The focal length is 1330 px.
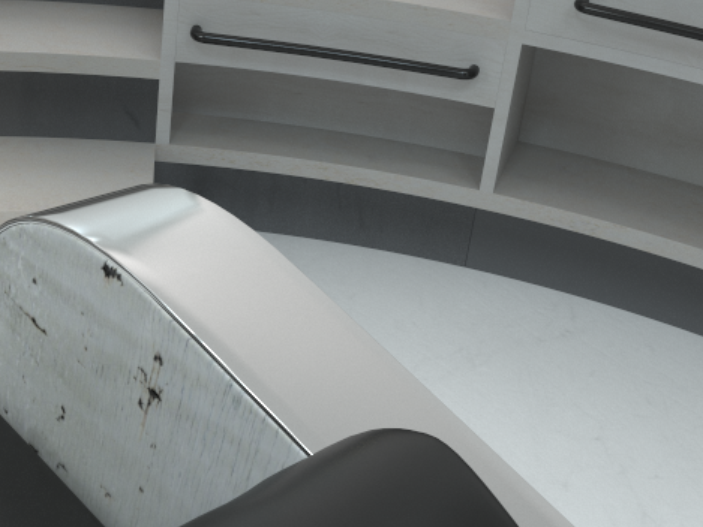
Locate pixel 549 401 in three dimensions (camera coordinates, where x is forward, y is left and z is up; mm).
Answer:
(2302, -342, -240)

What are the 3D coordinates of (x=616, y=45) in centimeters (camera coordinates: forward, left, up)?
(247, -49, 40)

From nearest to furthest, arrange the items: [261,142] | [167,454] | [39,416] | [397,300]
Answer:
[167,454] < [39,416] < [397,300] < [261,142]

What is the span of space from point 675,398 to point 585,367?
168 millimetres

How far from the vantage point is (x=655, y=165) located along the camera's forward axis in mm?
2863

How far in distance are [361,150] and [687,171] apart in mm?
694

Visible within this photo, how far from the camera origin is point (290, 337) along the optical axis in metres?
1.13

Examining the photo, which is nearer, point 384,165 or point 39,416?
point 39,416

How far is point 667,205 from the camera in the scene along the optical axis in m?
2.71

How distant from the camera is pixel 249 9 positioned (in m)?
2.55

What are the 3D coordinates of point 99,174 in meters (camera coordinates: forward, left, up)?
(2.49, 0.47, 0.17)

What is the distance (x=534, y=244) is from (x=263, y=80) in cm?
67

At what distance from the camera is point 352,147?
278cm

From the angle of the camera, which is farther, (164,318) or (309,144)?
(309,144)

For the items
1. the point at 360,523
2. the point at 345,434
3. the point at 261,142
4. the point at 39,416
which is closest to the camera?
the point at 360,523

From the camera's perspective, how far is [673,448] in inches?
87.4

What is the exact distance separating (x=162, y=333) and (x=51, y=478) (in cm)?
23

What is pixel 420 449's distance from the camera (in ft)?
2.84

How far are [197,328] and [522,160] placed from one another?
1.82 meters

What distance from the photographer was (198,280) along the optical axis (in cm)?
115

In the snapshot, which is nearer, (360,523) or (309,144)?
(360,523)

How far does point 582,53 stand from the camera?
2.49 metres

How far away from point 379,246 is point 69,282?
5.19 feet
